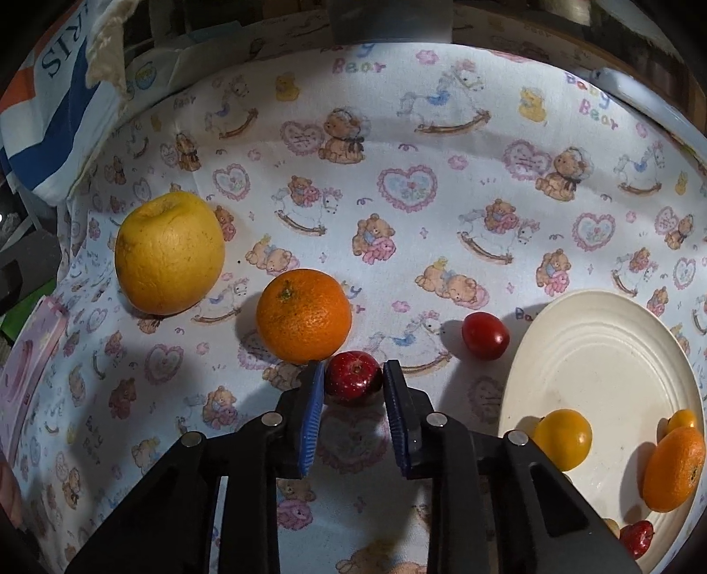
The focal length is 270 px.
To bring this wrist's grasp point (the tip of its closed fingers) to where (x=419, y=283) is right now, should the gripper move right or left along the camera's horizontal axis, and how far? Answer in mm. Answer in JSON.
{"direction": "right", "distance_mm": 42}

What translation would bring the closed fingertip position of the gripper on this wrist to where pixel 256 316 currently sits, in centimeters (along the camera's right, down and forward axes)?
(-5.0, -2.7, 0.3)

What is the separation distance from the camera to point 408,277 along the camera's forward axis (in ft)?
0.58

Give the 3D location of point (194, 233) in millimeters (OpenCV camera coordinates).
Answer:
(-100, -40, 146)

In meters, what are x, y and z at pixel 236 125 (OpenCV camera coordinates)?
(-0.078, -0.114, 0.141)

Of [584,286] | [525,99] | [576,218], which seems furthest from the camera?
[584,286]

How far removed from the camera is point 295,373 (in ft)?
0.46

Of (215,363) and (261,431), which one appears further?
(215,363)

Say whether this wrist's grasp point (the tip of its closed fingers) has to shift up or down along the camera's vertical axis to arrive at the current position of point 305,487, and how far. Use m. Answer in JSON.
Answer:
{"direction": "down", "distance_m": 0.049}

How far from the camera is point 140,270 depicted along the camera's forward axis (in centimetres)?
12.7

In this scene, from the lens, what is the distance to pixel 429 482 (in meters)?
0.10

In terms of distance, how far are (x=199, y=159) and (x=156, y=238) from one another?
0.280 ft

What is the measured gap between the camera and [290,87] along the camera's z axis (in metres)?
0.12

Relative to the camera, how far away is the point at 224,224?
0.21 m

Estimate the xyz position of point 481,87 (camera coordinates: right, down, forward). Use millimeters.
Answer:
(63, -103, 92)

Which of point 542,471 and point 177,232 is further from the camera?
point 177,232

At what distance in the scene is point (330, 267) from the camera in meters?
0.19

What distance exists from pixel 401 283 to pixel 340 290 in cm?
5.5

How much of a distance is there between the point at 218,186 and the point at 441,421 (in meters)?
0.22

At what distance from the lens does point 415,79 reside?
100 millimetres

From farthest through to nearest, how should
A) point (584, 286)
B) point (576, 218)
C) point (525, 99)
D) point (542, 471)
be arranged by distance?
point (584, 286)
point (576, 218)
point (525, 99)
point (542, 471)

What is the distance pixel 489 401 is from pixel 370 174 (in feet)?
0.48

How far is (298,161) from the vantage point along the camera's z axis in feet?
0.52

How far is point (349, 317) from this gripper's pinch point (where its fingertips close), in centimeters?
2.8

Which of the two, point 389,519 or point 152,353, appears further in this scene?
point 152,353

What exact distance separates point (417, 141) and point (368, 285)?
3.73 inches

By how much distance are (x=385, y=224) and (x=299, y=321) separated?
0.306ft
